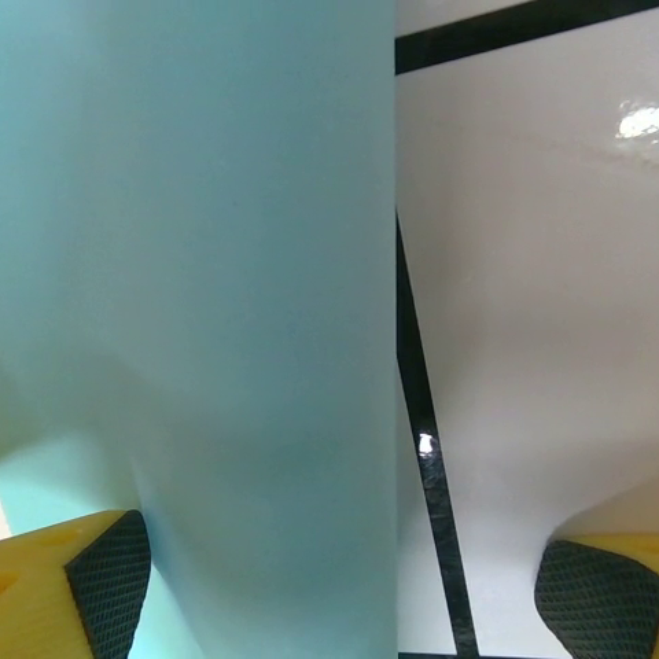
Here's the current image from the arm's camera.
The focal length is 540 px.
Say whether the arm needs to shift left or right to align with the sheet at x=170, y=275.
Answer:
left
